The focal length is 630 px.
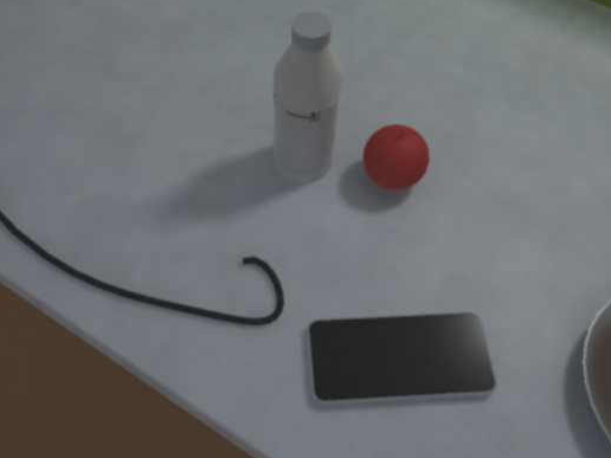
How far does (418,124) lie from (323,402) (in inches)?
11.98

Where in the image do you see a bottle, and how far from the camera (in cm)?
[306,101], 49.6 cm

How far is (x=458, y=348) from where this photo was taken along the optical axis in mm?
496

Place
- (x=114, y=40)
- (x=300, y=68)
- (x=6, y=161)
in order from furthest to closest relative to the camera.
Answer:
(x=114, y=40) → (x=6, y=161) → (x=300, y=68)

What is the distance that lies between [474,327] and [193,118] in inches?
13.12

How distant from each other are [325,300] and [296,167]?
126 mm

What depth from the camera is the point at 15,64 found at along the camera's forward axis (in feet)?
2.149

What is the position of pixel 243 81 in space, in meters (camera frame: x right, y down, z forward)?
(-0.065, -0.155, 0.656)

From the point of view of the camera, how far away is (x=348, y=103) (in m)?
0.646

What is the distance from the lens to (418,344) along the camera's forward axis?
0.496 meters

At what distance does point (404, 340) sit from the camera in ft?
1.633

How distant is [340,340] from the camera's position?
0.495 m

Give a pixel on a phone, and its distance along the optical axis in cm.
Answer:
(398,359), 48.9 cm

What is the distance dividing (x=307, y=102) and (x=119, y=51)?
282 millimetres

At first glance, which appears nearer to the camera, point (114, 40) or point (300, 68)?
point (300, 68)

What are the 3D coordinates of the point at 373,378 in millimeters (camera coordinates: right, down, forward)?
(52, 114, 480)

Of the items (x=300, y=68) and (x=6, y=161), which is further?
(x=6, y=161)

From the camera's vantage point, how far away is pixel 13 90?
0.635 meters

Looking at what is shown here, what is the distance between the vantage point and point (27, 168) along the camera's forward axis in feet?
1.911
